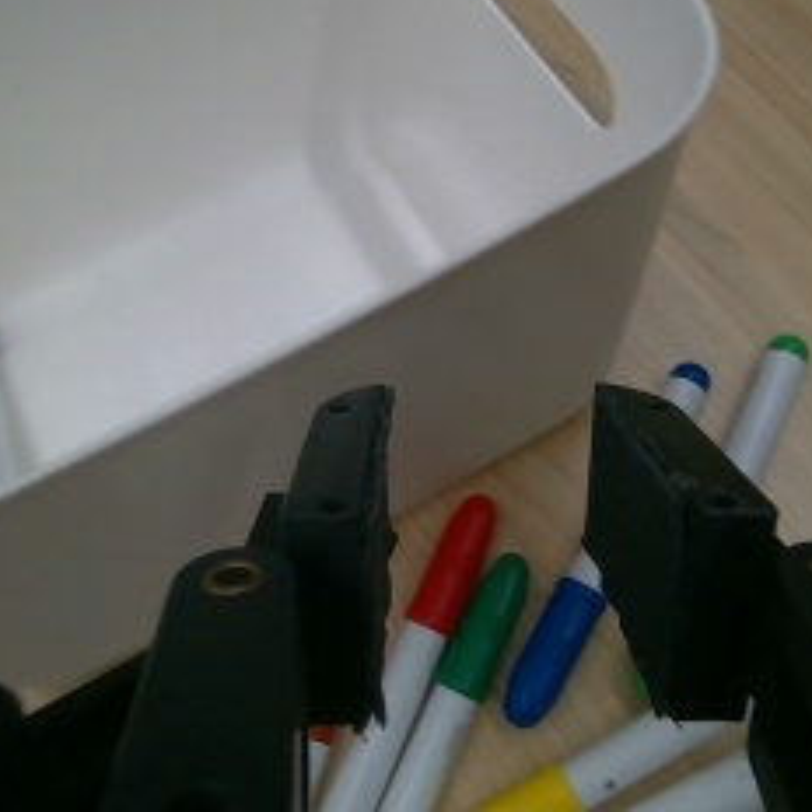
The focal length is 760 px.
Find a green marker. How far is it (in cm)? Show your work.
Position in the image: (474, 649)
Endpoints: (435, 675), (485, 699)
Size in pixels = √((485 - 435)² + (699 - 675)²) = 55 px
Actual size ≈ 1.7 cm
Depth = focal length × actual size / size in pixels = 760 × 1.7 / 55 = 23.5 cm
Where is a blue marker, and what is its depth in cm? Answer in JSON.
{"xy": [572, 610], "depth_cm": 23.5}
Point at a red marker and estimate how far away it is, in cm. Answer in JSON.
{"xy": [439, 603], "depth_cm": 24.2}
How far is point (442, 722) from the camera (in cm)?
22.9
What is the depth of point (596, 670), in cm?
24.2
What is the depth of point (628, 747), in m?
0.221
